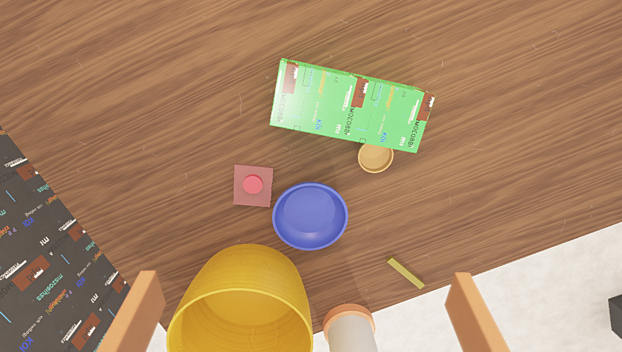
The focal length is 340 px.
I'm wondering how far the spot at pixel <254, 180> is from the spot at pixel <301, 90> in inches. 6.3
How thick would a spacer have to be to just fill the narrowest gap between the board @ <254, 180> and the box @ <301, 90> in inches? 3.0
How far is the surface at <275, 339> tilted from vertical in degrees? 9
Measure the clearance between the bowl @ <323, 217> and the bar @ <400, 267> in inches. 4.2
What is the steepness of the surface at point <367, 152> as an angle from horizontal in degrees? 0
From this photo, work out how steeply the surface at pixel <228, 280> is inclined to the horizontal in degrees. 89
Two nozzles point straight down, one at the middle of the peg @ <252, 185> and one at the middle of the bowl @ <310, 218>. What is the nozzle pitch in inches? 3.7
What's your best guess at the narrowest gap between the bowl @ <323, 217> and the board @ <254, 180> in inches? 0.4
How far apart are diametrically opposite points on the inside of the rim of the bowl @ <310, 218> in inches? 4.0
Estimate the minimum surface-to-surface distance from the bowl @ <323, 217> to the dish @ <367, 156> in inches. 1.9
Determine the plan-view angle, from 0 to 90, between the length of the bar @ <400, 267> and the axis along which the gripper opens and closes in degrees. 42
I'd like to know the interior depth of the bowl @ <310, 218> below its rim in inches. 0.9
